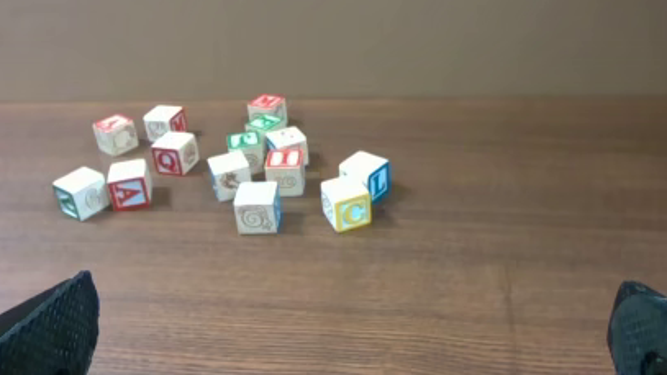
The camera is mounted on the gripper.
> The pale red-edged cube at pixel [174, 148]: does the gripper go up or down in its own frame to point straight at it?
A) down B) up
A
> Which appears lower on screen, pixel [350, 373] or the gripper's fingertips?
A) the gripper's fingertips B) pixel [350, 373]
B
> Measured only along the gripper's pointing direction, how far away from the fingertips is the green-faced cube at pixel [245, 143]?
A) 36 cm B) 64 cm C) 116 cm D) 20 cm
A
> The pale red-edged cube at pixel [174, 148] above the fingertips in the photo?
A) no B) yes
B
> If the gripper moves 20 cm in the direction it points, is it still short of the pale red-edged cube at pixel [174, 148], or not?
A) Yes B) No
A
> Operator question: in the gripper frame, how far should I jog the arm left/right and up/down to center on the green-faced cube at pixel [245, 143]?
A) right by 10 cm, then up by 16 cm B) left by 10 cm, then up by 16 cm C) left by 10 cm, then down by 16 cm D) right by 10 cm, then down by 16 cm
C
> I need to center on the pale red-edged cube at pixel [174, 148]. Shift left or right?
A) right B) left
B
